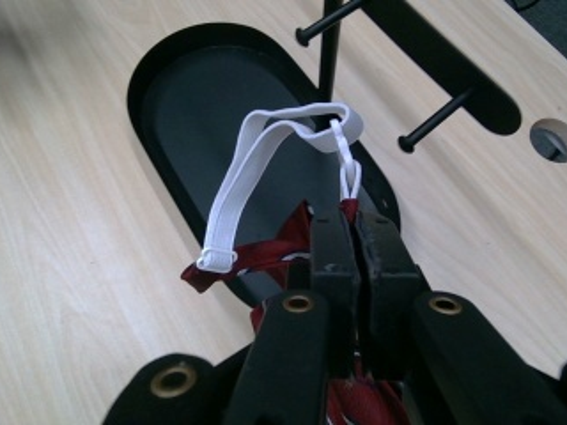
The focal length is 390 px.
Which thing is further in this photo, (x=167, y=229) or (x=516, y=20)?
(x=516, y=20)

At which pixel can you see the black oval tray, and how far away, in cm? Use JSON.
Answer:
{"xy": [186, 98], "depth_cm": 37.2}

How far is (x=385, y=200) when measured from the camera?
1.062 ft

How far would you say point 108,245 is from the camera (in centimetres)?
32.9

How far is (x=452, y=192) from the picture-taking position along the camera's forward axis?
13.14 inches

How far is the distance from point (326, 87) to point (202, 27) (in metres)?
0.155

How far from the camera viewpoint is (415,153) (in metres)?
0.348

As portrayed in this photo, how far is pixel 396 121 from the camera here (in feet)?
1.180

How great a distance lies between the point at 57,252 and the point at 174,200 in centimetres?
10.3

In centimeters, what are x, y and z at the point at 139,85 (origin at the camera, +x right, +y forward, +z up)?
(-13.3, 36.4, 11.7)

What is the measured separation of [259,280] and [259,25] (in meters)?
0.265

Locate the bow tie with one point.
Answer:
[277, 254]

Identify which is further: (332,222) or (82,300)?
(82,300)

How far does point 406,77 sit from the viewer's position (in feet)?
1.231

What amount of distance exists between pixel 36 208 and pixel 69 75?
0.139m

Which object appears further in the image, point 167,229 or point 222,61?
point 222,61

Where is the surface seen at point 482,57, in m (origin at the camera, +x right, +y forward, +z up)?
(0.204, 0.380, 0.159)

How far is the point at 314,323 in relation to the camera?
65mm

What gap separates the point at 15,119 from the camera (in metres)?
0.373
